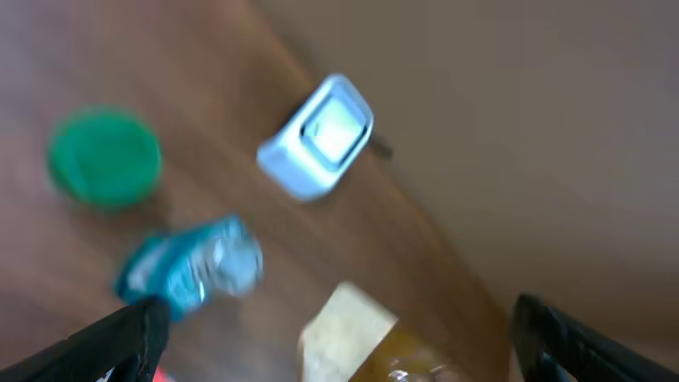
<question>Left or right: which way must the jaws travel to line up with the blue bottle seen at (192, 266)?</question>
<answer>left</answer>
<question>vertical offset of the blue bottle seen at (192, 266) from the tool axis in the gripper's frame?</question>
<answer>5.9 cm down</answer>
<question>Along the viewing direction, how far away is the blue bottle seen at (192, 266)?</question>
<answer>about 20.7 cm</answer>
